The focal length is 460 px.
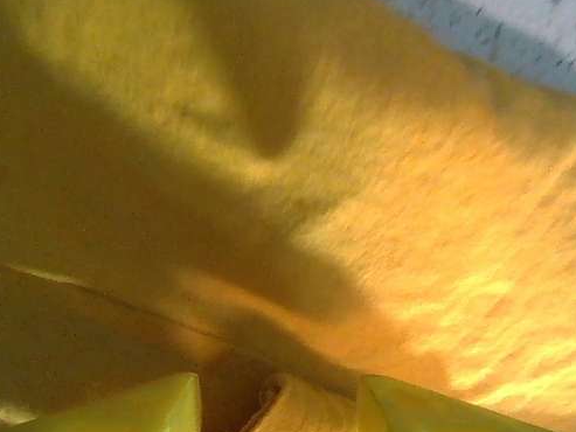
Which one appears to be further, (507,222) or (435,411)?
(507,222)

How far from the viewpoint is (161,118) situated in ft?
0.305

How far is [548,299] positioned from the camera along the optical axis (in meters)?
0.144

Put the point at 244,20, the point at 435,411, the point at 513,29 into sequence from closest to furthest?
the point at 435,411 → the point at 244,20 → the point at 513,29

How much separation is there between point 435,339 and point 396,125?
2.54 inches

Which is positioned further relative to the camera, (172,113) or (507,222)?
(507,222)

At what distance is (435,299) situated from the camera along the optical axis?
12.8cm

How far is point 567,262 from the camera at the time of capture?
14.3 centimetres

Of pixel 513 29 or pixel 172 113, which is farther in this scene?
pixel 513 29

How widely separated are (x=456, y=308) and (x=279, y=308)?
5.4cm

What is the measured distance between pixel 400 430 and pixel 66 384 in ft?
0.231

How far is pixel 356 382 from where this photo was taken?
0.421ft

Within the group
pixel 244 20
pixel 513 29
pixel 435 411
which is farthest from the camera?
pixel 513 29

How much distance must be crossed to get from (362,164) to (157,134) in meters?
0.047

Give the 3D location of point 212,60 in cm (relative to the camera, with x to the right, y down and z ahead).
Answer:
(-1.6, -3.2, 9.4)

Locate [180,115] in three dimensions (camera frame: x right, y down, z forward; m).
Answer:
(-0.022, -0.021, 0.094)

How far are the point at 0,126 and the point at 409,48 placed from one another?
88mm

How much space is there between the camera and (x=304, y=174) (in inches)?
4.13

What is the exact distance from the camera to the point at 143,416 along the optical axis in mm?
70

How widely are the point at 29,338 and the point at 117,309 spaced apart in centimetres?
1.8

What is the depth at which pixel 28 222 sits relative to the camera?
89 millimetres

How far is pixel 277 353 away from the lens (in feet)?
0.382

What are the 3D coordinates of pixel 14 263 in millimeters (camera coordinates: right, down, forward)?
(-56, 10, 91)
